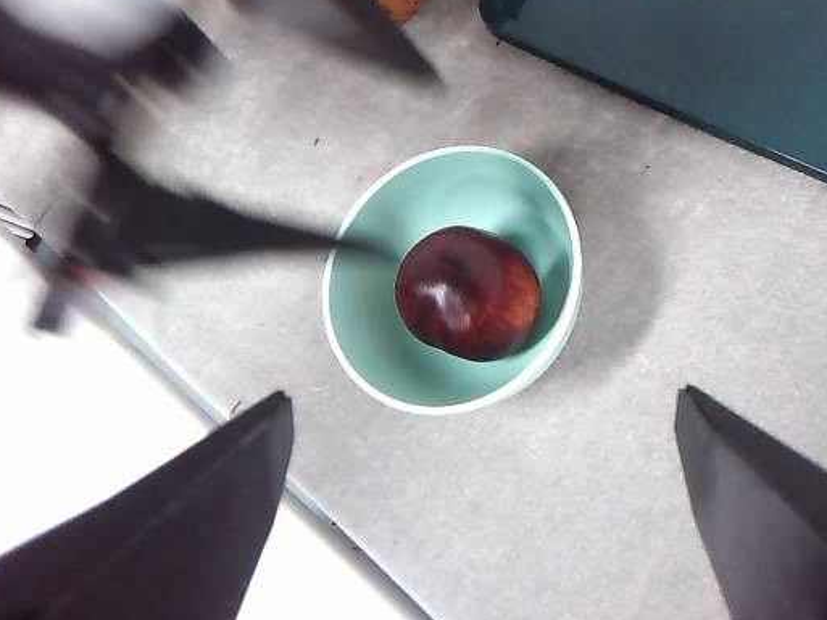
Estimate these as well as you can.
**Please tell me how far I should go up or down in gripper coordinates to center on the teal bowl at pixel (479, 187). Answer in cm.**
down by 3.3 centimeters

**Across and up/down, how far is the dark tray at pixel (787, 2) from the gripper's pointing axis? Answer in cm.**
right by 14.7 centimeters, up by 5.1 centimeters

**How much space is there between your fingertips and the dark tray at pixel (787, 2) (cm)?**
approximately 30.9 centimeters

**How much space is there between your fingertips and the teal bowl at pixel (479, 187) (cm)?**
approximately 23.7 centimeters

